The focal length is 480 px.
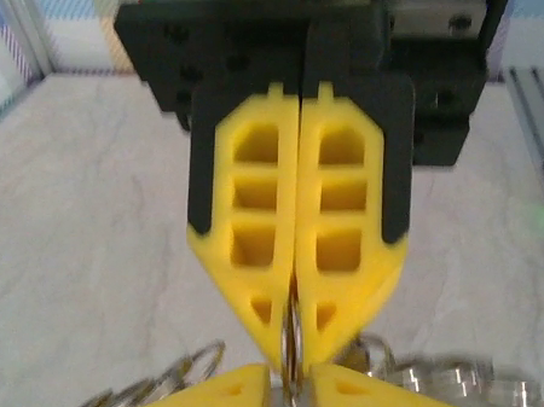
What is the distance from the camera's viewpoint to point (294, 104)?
112 millimetres

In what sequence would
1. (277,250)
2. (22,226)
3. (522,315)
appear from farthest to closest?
1. (22,226)
2. (522,315)
3. (277,250)

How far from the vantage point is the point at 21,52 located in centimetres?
77.8

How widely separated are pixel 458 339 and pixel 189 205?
33.5 cm

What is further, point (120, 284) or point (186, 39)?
point (120, 284)

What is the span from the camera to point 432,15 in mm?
123

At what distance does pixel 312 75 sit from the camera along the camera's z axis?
113 millimetres

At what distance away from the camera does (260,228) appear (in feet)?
0.36

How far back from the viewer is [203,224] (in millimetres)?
111

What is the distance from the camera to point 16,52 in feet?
2.53

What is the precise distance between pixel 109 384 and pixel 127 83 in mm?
499

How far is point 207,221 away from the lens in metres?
0.11

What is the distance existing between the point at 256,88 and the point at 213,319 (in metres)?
0.33

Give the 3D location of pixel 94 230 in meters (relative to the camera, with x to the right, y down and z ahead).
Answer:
(-0.188, 0.028, 0.508)

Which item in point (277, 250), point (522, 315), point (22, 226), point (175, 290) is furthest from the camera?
point (22, 226)

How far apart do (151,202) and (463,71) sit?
1.450ft

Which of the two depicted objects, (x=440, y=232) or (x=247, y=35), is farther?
(x=440, y=232)

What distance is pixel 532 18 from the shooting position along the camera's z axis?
0.63 m

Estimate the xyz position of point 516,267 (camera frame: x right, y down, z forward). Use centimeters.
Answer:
(22.4, 5.9, 42.4)

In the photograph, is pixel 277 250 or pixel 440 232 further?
pixel 440 232

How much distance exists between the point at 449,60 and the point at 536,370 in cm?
31.4

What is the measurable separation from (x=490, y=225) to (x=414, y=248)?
0.277 feet

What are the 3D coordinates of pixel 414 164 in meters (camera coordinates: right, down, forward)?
(0.049, -0.013, 0.164)
